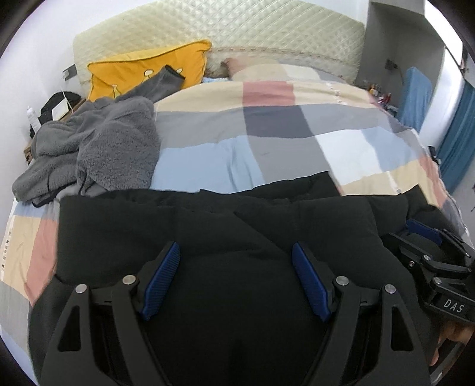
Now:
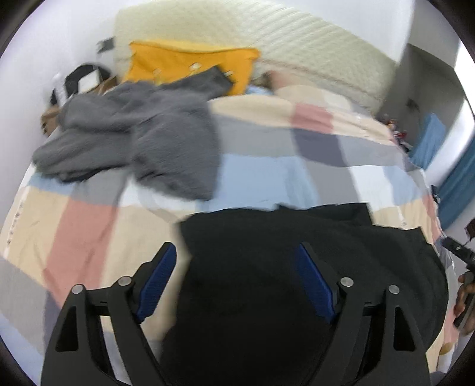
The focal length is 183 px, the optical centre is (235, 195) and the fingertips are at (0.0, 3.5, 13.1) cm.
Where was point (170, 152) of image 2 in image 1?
[103, 158]
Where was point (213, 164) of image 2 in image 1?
[145, 162]
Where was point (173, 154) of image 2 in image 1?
[105, 160]
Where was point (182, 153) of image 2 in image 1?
[113, 157]
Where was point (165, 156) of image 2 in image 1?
[98, 163]
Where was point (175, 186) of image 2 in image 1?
[109, 190]
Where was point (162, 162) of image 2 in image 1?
[96, 170]
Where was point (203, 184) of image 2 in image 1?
[135, 183]
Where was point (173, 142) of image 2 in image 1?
[106, 148]
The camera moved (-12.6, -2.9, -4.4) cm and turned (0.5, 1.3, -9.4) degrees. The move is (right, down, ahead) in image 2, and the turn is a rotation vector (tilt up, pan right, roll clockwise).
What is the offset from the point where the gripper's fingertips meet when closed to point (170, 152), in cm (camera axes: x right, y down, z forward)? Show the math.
In image 1: (103, 158)
Lens distortion: too large to triangulate
Depth ≈ 31.5 cm
Right of the camera ≈ -11.9 cm
Down from the camera ≈ -8.0 cm
From the fingertips = (right, down, depth) - fingertips = (-11.9, -8.0, 31.5) - (0.0, 3.5, 13.1) = (-11.9, -11.5, 18.4) cm
Between the fingers? no
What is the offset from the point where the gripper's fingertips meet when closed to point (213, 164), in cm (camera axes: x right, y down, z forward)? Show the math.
In image 1: (145, 162)
Lens distortion: too large to triangulate
Depth ≈ 36.9 cm
Right of the camera ≈ -4.6 cm
Down from the camera ≈ -6.3 cm
From the fingertips = (right, down, depth) - fingertips = (-4.6, -6.3, 36.9) - (0.0, 3.5, 13.1) = (-4.6, -9.8, 23.8) cm
Between the fingers? no
